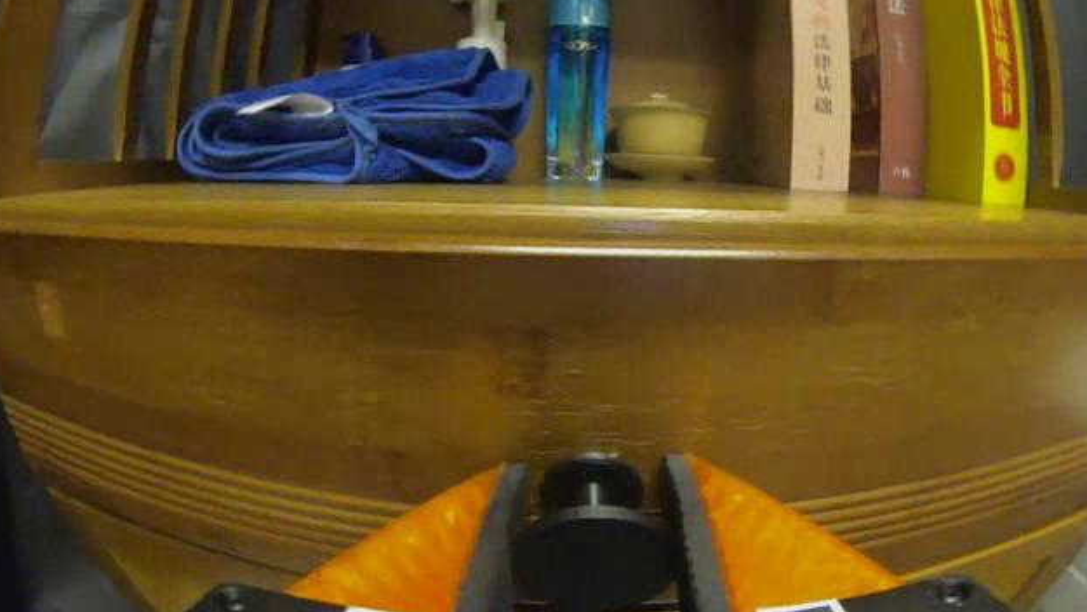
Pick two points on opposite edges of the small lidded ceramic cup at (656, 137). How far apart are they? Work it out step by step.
True size: about 7.7 cm
Edge pixels: (611, 137), (706, 137)
Apparent size = 706 - 611 = 95 px
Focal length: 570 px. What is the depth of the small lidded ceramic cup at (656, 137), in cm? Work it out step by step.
Distance from the camera = focal length * true size / apparent size = 570 * 7.7 / 95 = 46.2 cm
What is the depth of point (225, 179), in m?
0.266
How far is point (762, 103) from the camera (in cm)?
45.4
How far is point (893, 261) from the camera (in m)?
0.154
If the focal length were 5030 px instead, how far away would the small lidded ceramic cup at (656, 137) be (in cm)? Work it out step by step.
Distance from the camera = focal length * true size / apparent size = 5030 * 7.7 / 95 = 407.7 cm
